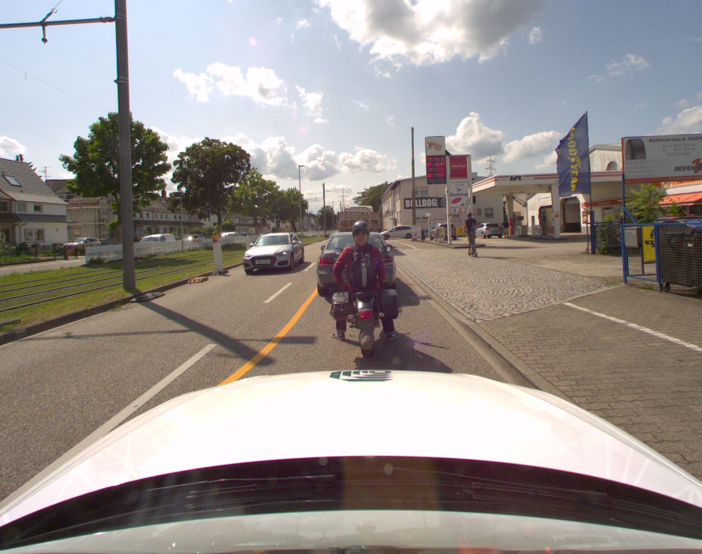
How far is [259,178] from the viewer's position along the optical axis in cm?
5697

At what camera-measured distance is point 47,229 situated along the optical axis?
132 feet

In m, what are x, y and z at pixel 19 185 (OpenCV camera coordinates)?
(-34.80, -9.54, 38.98)

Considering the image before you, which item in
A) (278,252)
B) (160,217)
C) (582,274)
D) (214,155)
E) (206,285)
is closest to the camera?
(582,274)

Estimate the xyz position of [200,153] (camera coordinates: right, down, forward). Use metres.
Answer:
(-15.42, -12.55, 37.35)

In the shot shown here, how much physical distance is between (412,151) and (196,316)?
106 feet

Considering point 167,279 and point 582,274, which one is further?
point 167,279

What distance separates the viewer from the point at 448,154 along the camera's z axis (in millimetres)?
24659

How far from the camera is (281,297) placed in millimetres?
8709

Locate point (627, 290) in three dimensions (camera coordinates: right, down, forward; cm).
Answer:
(544, 23, 745)

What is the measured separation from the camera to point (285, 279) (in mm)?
11975

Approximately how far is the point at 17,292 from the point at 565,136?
69.3 ft

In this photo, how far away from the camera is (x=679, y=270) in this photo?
685 cm

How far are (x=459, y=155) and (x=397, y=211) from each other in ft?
98.2

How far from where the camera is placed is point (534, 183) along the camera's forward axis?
27.5m

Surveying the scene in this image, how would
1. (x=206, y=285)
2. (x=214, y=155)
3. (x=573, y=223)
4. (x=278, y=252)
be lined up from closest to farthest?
(x=206, y=285) → (x=278, y=252) → (x=214, y=155) → (x=573, y=223)

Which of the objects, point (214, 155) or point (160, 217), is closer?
point (214, 155)

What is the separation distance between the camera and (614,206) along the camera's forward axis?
107ft

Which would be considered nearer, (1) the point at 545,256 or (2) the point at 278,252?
(2) the point at 278,252

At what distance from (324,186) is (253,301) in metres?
62.8

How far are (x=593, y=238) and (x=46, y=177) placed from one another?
62927mm

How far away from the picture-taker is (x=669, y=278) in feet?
23.2

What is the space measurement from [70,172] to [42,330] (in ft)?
69.8
